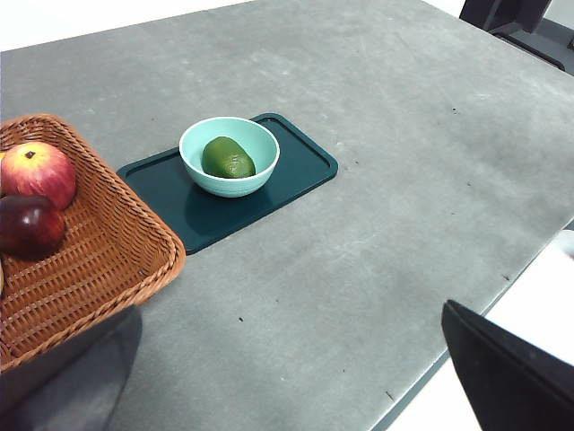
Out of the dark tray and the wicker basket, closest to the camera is the wicker basket.
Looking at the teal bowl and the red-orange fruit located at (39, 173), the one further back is the teal bowl.
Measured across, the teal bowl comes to 11.9 cm.
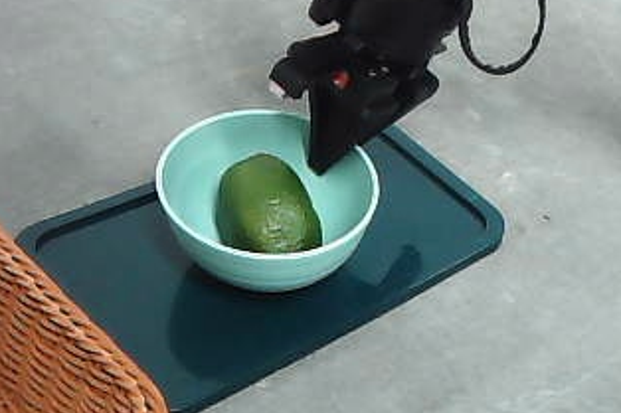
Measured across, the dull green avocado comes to 5.3 cm.
